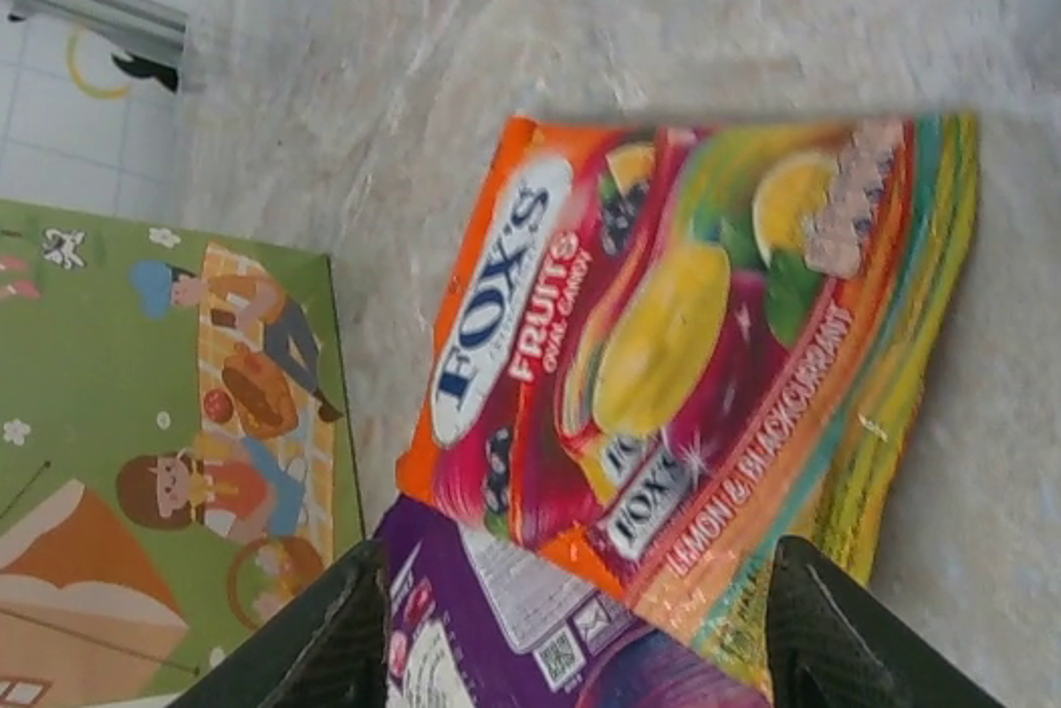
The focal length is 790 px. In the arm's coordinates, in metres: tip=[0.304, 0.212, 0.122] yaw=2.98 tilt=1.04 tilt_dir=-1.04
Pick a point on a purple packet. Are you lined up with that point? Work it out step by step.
Purple packet: pixel (527, 674)
Going straight down, the gripper lands at: (965, 551)
Offset right in the image ≈ -0.097 m
Offset up in the image ≈ -0.032 m
Image right, in the arm's axes = (cos(yaw), sin(yaw)) = (cos(2.98), sin(2.98)) = (-0.987, 0.161)
Image up, in the arm's axes = (-sin(yaw), cos(yaw)) = (-0.161, -0.987)
Move = offset right × image right + offset up × image up = -0.097 × (-0.987, 0.161) + (-0.032) × (-0.161, -0.987) = (0.101, 0.016) m
Goal = tip + move = (0.304, 0.212) + (0.101, 0.016) = (0.405, 0.228) m
Distance to move = √(0.101² + 0.016²) = 0.102 m
Lined up (within 0.02 m)? 0.102 ≥ 0.02, so no
